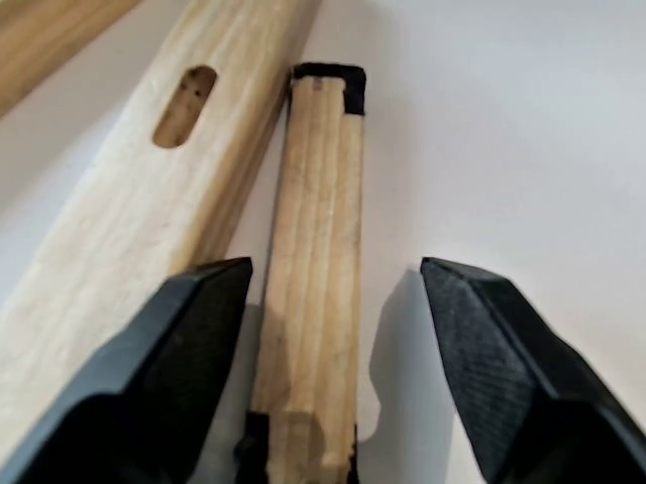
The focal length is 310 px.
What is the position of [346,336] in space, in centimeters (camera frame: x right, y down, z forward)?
(0.5, 2.2, 8.5)

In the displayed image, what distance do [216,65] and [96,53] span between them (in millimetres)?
76

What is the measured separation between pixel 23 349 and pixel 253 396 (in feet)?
0.179

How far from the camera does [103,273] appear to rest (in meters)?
0.077

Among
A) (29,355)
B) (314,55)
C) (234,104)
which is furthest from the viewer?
(314,55)

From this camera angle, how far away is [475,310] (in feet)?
0.216

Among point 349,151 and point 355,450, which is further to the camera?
point 349,151

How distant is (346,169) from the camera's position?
0.338 ft

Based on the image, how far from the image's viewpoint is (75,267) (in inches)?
3.05

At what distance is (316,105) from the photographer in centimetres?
11.2

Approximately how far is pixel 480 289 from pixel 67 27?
184 millimetres

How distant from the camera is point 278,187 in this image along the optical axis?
11.3cm

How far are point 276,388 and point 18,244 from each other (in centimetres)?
9.9

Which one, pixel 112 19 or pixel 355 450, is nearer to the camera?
pixel 355 450

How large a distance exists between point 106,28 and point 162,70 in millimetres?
73

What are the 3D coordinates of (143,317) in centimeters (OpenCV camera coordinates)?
(-3.7, 1.2, 6.1)

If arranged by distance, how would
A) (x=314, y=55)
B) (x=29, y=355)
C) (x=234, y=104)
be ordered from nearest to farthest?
(x=29, y=355)
(x=234, y=104)
(x=314, y=55)

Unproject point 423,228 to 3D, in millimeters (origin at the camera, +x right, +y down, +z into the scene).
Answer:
(33, -10, 108)

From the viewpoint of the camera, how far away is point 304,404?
7.8 centimetres

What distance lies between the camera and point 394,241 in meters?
0.106

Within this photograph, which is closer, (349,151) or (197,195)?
(197,195)

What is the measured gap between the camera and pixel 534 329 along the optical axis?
5.8 centimetres

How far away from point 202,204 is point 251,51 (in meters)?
0.058
